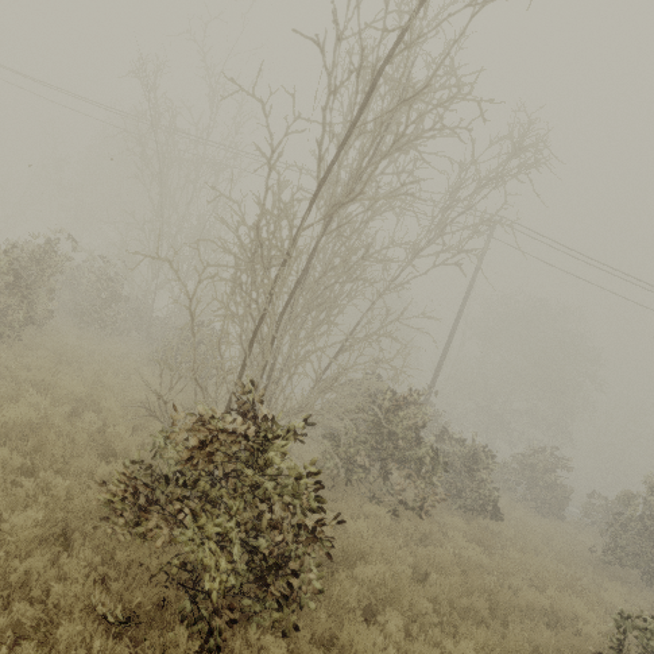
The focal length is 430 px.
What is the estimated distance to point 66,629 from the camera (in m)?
3.62

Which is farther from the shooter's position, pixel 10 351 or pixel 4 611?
pixel 10 351

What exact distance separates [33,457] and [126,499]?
2934mm

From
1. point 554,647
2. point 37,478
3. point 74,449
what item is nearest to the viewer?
point 37,478

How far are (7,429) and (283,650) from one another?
5361 millimetres

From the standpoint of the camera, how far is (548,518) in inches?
854

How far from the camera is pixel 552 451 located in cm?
2264

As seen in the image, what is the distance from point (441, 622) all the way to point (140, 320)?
1924 centimetres

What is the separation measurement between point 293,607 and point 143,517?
187cm

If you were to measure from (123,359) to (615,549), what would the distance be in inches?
730

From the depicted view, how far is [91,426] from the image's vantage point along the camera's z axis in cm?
807

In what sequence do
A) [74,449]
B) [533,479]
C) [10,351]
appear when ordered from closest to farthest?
1. [74,449]
2. [10,351]
3. [533,479]

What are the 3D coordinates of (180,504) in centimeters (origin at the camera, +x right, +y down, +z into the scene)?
(-156, 186, 447)

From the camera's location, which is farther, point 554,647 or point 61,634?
point 554,647

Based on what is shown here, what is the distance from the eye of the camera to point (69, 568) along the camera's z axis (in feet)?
14.5

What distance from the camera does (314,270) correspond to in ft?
32.6

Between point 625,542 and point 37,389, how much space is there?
56.9ft

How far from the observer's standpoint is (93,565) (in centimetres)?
472

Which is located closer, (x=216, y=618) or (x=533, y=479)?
(x=216, y=618)

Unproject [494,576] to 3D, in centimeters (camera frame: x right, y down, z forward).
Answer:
(351, 532, 986)

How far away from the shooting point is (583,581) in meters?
13.0
